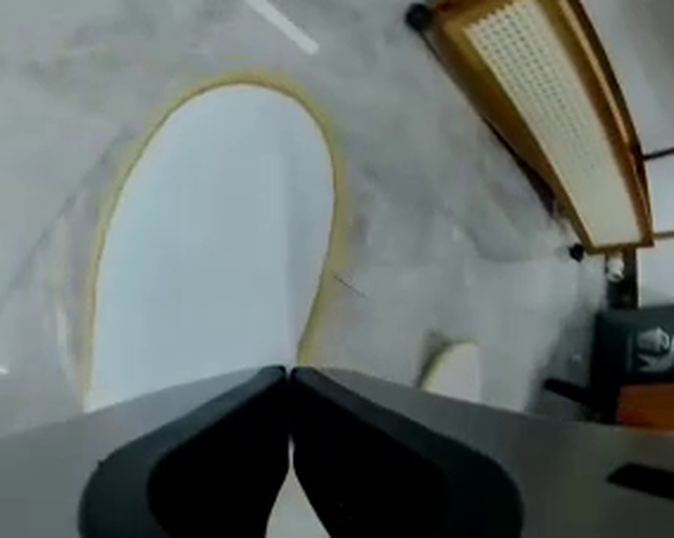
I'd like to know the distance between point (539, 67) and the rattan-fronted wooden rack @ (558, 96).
6 cm

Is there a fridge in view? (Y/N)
N

